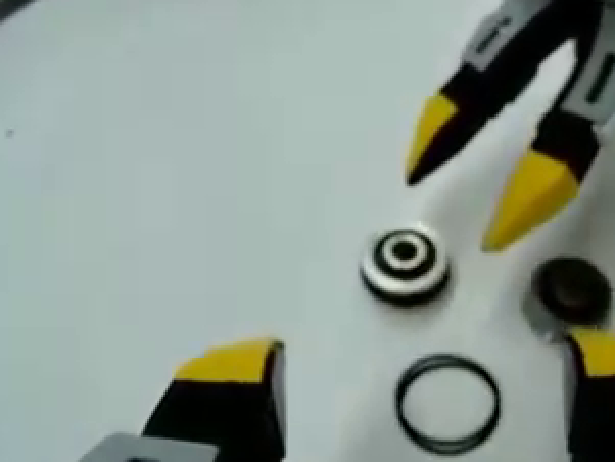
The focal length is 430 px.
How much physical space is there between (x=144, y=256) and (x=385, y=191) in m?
0.153

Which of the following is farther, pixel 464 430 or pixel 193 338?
pixel 193 338

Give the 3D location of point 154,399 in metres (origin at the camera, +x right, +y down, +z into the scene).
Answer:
(-0.080, 0.086, 0.199)

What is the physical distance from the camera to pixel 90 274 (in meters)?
0.254

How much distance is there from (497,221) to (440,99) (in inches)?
2.89

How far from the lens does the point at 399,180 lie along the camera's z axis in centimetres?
25.8

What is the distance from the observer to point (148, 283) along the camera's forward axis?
243 millimetres

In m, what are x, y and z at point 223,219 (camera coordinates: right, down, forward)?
(-0.051, -0.005, 0.264)

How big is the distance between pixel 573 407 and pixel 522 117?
245 mm

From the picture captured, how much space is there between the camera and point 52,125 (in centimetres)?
37.9

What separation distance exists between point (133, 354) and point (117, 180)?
0.466ft

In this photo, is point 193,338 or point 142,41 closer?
point 193,338

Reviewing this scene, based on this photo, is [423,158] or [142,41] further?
[142,41]

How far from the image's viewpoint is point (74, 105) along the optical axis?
15.56 inches

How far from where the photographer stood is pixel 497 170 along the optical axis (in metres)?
0.247

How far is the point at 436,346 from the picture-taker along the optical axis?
0.190m

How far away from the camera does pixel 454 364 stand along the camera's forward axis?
0.597 feet
